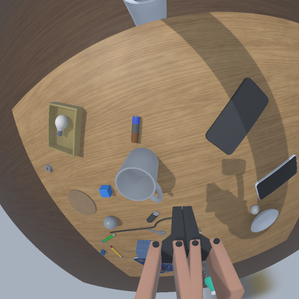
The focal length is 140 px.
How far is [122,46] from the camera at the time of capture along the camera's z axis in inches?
8.62

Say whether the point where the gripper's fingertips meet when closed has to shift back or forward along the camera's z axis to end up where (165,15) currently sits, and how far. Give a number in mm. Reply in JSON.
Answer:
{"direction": "forward", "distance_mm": 125}

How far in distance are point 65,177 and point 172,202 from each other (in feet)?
0.980

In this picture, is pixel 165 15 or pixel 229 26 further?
pixel 165 15

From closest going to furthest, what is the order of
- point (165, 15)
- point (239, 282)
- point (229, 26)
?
point (239, 282) < point (229, 26) < point (165, 15)

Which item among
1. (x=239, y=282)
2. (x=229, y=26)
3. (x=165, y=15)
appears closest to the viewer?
(x=239, y=282)

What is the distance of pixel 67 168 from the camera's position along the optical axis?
336 millimetres

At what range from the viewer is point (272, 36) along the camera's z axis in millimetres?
157

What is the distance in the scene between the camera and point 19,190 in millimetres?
1582

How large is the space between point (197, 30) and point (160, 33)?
0.071 metres

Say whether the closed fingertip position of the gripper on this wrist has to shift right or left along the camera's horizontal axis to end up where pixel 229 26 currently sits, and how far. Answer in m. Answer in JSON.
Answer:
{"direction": "right", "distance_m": 0.119}

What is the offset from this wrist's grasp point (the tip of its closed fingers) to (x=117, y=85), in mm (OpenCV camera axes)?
(-90, -180, 130)

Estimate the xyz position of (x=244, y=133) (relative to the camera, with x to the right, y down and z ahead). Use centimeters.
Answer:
(19.2, -3.4, 24.4)

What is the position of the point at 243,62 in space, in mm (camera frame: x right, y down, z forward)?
(178, -171, 199)

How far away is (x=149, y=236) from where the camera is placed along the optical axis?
402 mm

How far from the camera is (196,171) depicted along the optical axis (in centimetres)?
29.7

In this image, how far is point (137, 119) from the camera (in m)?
0.257

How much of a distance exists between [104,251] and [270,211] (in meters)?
0.651

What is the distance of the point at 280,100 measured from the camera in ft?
0.686

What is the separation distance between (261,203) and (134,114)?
1.414 feet

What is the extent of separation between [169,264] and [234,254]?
0.297m

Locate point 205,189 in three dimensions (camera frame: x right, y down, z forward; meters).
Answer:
(0.130, 0.094, 0.312)

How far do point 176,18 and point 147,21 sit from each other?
0.309 ft

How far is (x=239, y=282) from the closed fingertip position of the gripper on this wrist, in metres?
0.080

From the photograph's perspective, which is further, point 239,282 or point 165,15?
point 165,15

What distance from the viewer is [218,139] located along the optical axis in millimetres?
257
